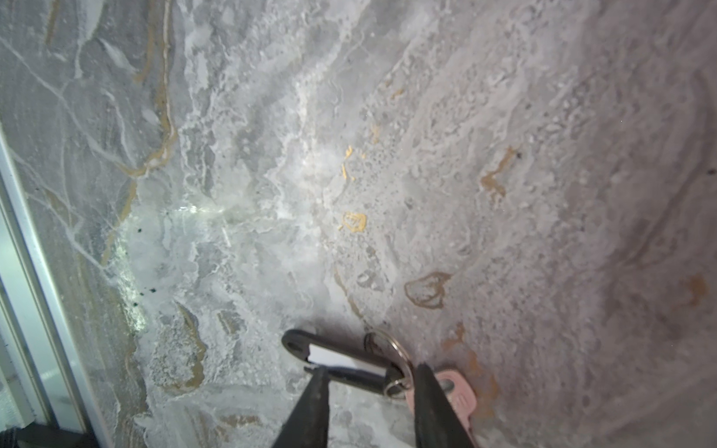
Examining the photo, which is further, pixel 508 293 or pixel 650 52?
pixel 508 293

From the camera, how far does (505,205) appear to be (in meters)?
0.087

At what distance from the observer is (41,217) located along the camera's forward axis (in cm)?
14.6

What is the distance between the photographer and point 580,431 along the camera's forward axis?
0.101m

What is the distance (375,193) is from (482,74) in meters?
0.045

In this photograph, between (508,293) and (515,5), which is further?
(508,293)

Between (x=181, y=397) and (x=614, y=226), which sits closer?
(x=614, y=226)

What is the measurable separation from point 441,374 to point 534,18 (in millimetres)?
110

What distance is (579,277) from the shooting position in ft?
0.286

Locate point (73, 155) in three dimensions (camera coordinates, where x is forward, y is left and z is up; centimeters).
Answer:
(12.9, 12.1, 2.8)

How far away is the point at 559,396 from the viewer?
99 mm

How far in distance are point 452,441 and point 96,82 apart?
0.163 metres

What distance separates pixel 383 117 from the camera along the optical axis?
0.090 m

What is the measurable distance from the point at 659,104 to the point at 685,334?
64mm

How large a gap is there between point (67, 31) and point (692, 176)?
209 mm

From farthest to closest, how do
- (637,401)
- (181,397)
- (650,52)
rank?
(181,397), (637,401), (650,52)

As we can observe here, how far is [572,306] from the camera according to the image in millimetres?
90

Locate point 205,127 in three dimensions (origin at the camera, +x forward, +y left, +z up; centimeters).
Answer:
(10.8, 5.6, 3.3)

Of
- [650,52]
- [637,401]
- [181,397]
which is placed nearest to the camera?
[650,52]

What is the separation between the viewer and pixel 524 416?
0.105 metres

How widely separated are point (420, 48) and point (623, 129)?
58 mm

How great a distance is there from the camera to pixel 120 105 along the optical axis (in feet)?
0.380

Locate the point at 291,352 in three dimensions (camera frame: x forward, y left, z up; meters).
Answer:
(0.121, 0.027, -0.048)
